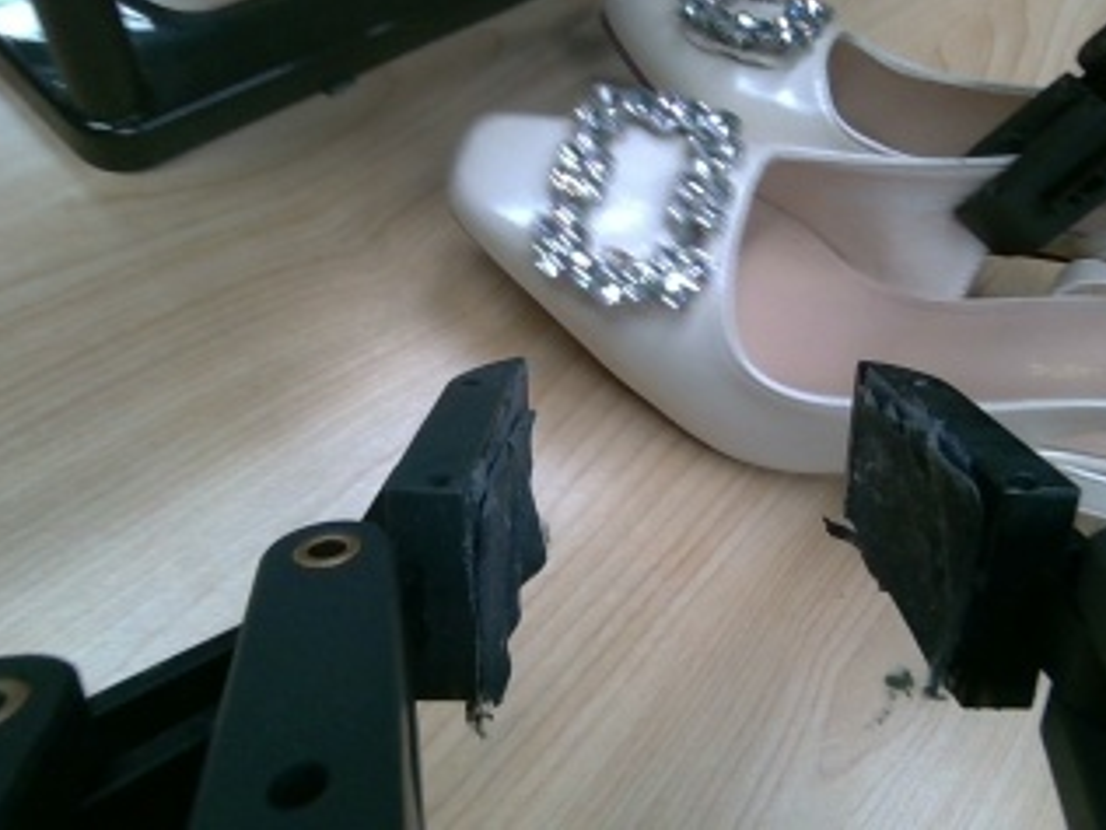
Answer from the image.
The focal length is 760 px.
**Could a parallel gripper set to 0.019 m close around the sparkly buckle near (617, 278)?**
no

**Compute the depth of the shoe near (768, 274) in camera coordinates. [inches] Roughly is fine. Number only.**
8

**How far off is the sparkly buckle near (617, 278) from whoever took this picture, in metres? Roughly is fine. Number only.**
0.18

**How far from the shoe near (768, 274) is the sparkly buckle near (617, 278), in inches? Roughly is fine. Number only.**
2

